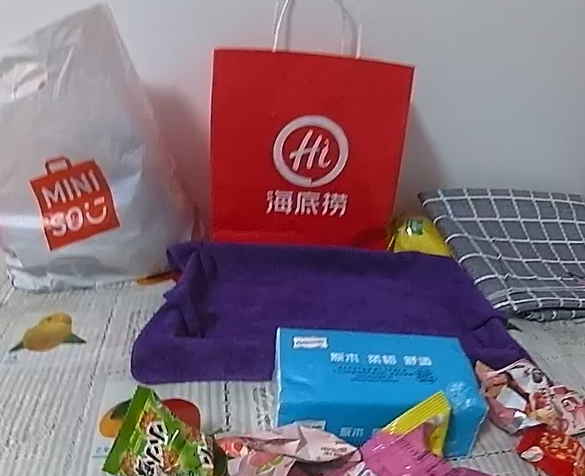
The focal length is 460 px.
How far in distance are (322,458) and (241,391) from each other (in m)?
0.126

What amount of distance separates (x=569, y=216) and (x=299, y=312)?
1.670 feet

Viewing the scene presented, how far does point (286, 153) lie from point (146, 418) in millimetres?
341

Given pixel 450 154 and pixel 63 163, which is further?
pixel 450 154

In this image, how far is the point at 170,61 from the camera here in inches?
22.04

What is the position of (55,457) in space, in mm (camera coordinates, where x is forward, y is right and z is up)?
(280, -183, -152)

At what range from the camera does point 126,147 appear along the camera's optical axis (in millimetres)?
451

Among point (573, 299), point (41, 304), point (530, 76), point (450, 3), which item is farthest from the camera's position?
point (530, 76)

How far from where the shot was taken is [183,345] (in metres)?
0.365

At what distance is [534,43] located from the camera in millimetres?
611

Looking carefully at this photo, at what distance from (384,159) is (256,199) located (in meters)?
0.158

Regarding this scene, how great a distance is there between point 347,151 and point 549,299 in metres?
0.309

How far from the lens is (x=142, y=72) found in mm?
558

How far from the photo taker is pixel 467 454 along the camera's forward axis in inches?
12.14

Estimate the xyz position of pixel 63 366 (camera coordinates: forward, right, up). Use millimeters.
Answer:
(377, -217, -108)

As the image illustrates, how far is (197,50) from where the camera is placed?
560mm

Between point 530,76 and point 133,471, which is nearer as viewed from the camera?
point 133,471

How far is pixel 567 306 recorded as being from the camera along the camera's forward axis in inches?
20.33

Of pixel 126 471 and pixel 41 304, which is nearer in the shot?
pixel 126 471

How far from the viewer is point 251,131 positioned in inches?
19.92

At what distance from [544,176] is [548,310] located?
303 mm

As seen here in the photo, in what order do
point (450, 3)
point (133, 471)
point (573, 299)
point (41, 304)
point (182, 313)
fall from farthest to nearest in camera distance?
1. point (450, 3)
2. point (573, 299)
3. point (41, 304)
4. point (182, 313)
5. point (133, 471)

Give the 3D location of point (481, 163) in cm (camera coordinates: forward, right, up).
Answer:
(68.5, 29.6, 13.2)
